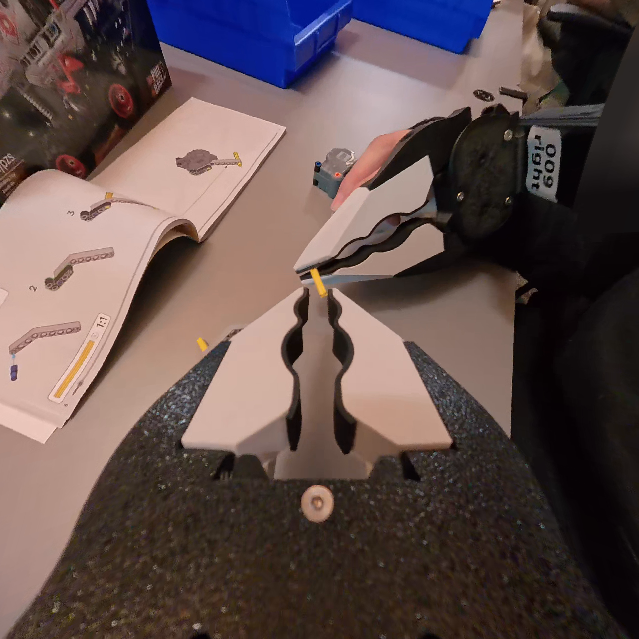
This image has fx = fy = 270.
Let me know the depth of the open instruction booklet seen at (104,259). Tell me briefly. Estimated at 19.3 cm.
Let me know the depth of the surface at (438,391). Tell me briefly. Estimated at 7.8 cm.
Let me know the depth of the dark set box seen at (69,69). Tell me briefly. Estimated at 22.3 cm.
Let me know the depth of the surface at (517,427). Tell me briefly. Estimated at 20.9 cm.
Let me know the depth of the thin yellow axle seen at (317,283). Tell me briefly. Estimated at 16.6 cm.
Let me know the depth of the small grey block seen at (333,169). Tell me briefly. Estimated at 27.5 cm.
Would the surface at (227,343) be more than 20 cm from the camera in this shot? Reply YES or NO. NO
